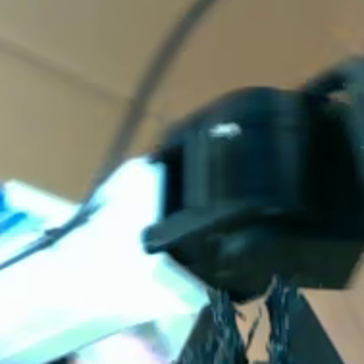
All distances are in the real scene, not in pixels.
* **distance pixel (99,320) to pixel (10,270):** 5.2 cm
* **range pixel (72,178) to pixel (172,295):** 80.1 cm
* **camera-nearest of pixel (10,270) and pixel (172,295):** Pixel (172,295)
* **depth reading for pixel (180,89):** 100.5 cm
* **lens-to-pixel (95,291) distance:** 27.5 cm
* **pixel (72,178) camera range:** 104.4 cm
* **pixel (95,291) ↔ pixel (37,205) distance:** 80.3 cm
* **distance camera to pixel (37,205):** 105.4 cm
